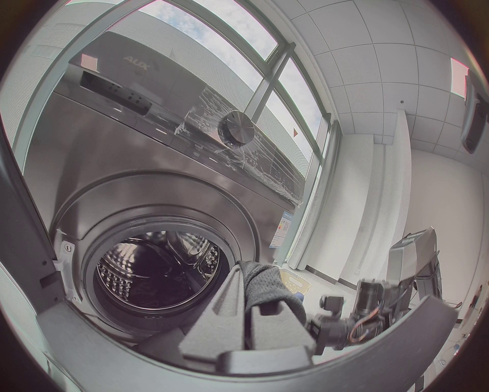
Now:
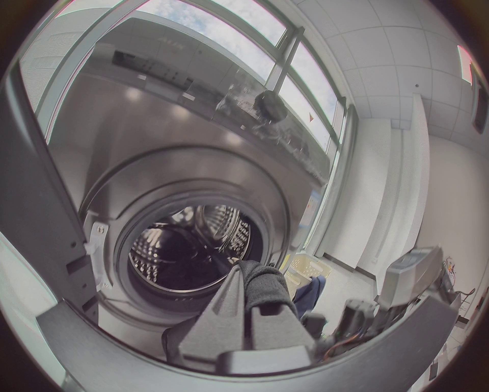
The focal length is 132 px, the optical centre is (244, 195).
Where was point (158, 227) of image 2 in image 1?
[132, 242]
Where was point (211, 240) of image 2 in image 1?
[185, 256]
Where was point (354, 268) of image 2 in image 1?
[336, 280]
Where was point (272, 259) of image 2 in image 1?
hidden
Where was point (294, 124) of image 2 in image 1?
[265, 145]
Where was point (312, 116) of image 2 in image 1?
[296, 131]
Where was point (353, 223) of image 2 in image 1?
[335, 236]
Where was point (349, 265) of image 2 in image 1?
[331, 277]
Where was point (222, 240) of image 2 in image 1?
[197, 256]
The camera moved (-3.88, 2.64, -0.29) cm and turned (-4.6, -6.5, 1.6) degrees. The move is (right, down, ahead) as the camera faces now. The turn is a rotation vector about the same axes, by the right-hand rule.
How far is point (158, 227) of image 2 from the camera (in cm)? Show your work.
Match in image 1: (132, 242)
Lens distortion: too large to triangulate
Estimated depth ~ 42.6 cm
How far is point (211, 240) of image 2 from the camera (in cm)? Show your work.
Match in image 1: (185, 256)
Lens distortion: too large to triangulate
Estimated depth ~ 56.8 cm
